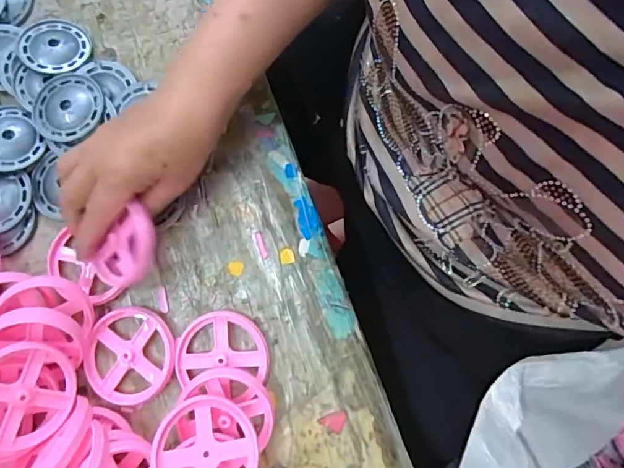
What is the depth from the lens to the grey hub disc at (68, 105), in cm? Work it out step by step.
Edge pixels: (32, 108), (105, 108)
Physical size across the line of sight ≈ 5.8 cm
Apparent size = 105 − 32 = 73 px
Focal length ≈ 450 px
Distance from the camera = focal length × physical size ÷ apparent size = 450 × 5.8 ÷ 73 = 35.8 cm
